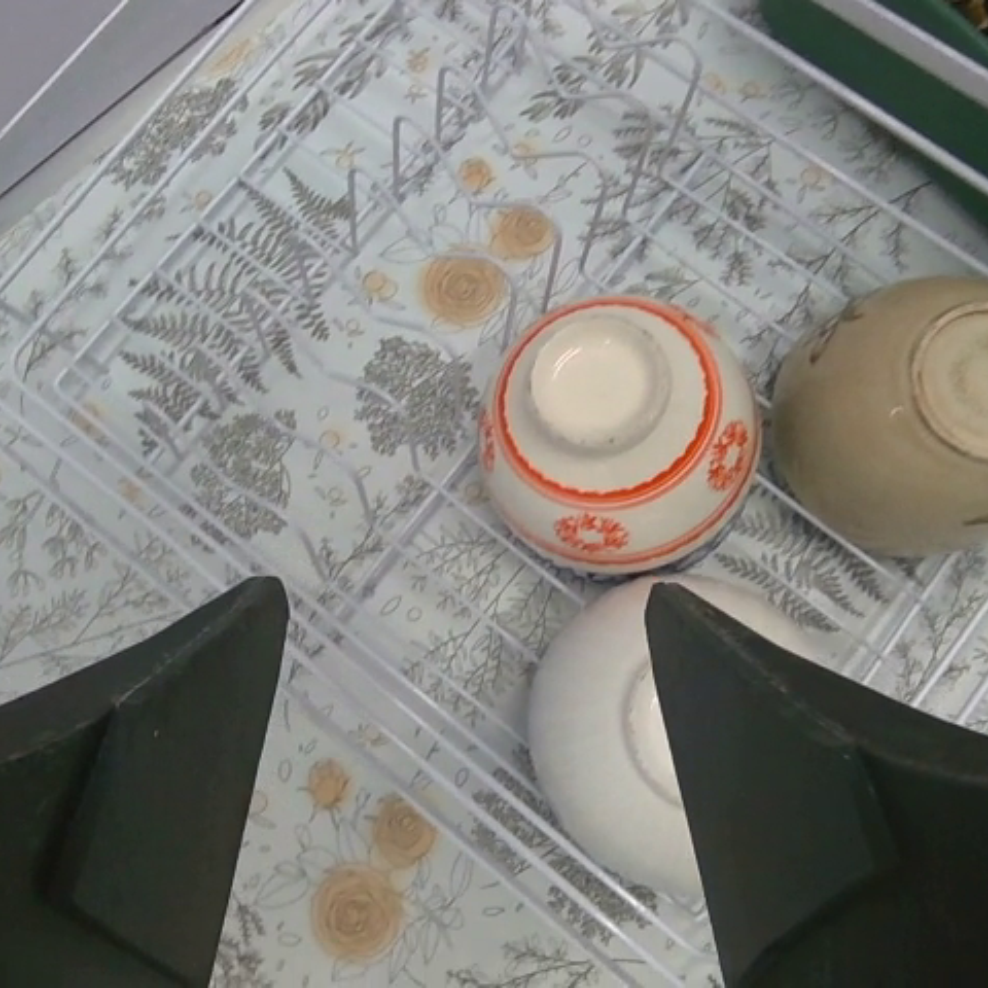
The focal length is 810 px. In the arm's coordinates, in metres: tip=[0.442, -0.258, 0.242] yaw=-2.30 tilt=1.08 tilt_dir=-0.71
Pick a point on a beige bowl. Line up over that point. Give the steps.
Beige bowl: at (933, 410)
Spot straight below the gripper: (488, 641)
Offset right in the image ~ 0.160 m
Offset up in the image ~ 0.077 m
Image right, in the arm's axes = (cos(yaw), sin(yaw)) = (cos(-2.30), sin(-2.30)) = (-0.666, -0.746)
Image up, in the arm's axes = (-sin(yaw), cos(yaw)) = (0.746, -0.666)
Move = offset right * image right + offset up * image up = 0.160 * (-0.666, -0.746) + 0.077 * (0.746, -0.666) = (-0.049, -0.171) m
Goal = tip + move = (0.442, -0.258) + (-0.049, -0.171) = (0.393, -0.429) m
Length of the move = sqrt((-0.049)**2 + (-0.171)**2) = 0.178 m
Already lined up (within 0.02 m)? 0.178 >= 0.02, so no
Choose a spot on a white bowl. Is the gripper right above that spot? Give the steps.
White bowl: at (618, 422)
Spot straight below the gripper: (488, 641)
Offset right in the image ~ 0.046 m
Offset up in the image ~ 0.069 m
Image right, in the arm's axes = (cos(yaw), sin(yaw)) = (cos(-2.30), sin(-2.30)) = (-0.666, -0.746)
Image up, in the arm's axes = (-sin(yaw), cos(yaw)) = (0.746, -0.666)
Move = offset right * image right + offset up * image up = 0.046 * (-0.666, -0.746) + 0.069 * (0.746, -0.666) = (0.021, -0.080) m
Goal = tip + move = (0.442, -0.258) + (0.021, -0.080) = (0.463, -0.338) m
Length of the move = sqrt(0.021**2 + (-0.080)**2) = 0.083 m
Lined up (within 0.02 m)? 0.083 >= 0.02, so no
